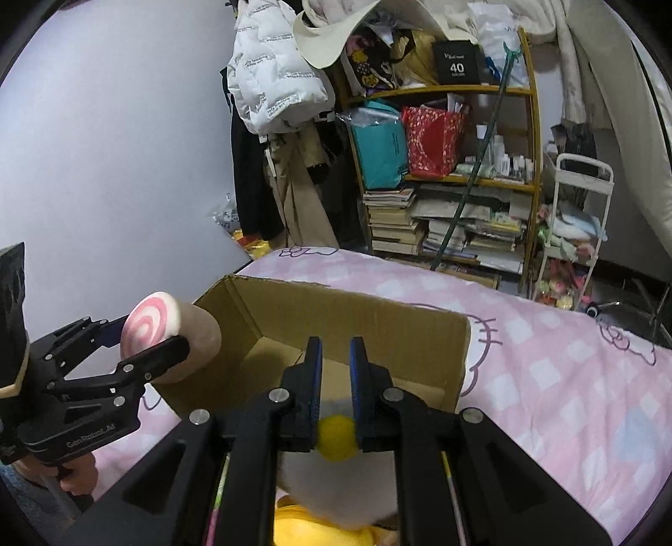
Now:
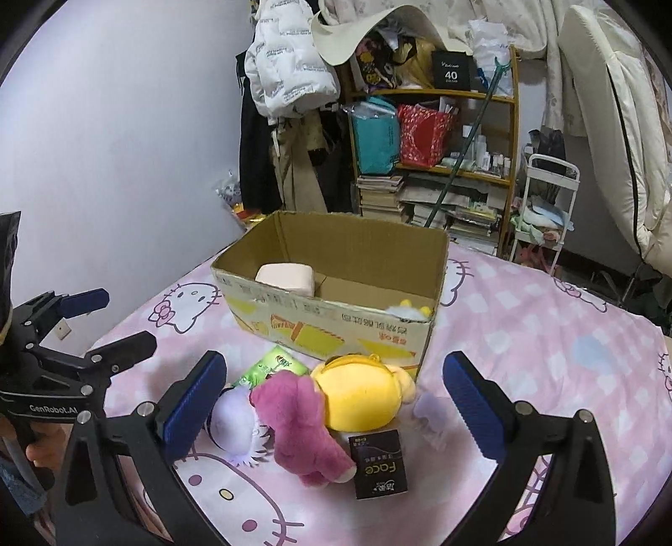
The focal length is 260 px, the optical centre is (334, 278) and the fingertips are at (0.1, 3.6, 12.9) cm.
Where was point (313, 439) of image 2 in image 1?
out of view
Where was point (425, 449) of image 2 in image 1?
out of view
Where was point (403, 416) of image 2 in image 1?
out of view
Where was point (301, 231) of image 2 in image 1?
[266, 303]
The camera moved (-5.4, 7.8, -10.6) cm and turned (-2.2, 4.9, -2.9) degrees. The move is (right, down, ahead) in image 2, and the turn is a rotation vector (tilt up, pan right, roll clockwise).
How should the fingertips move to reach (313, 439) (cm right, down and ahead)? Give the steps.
In image 1: out of view, so can't triangulate
Estimated depth ~ 17.8 cm
Right of the camera ~ -1.7 cm
Down from the camera ~ 12.8 cm
From the fingertips = (right, down, depth) - fingertips = (-1.7, 12.8, 17.8) - (0.1, 3.6, 12.9) = (-1.8, 9.2, 4.9) cm
Is that point where the fingertips would close? no
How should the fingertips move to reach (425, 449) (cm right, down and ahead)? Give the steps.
In image 1: out of view, so can't triangulate
Estimated depth ~ 19.8 cm
Right of the camera ~ 8.7 cm
Down from the camera ~ 16.3 cm
From the fingertips = (right, down, depth) - fingertips = (8.7, 16.3, 19.8) - (0.1, 3.6, 12.9) = (8.6, 12.7, 6.9) cm
Is that point where the fingertips would close? no
